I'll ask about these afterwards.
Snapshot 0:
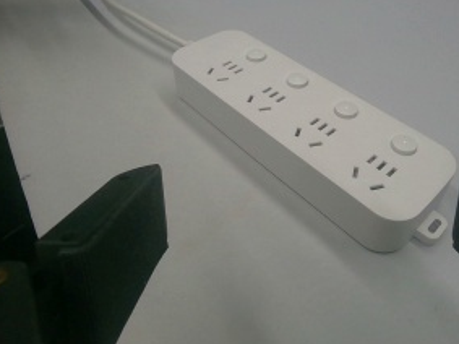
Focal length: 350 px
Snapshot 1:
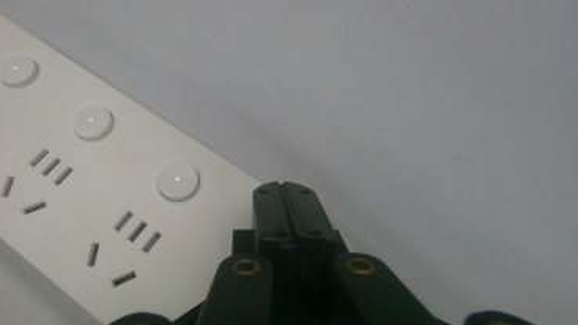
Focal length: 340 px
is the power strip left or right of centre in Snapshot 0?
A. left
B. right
B.
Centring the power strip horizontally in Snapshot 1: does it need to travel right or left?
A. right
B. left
A.
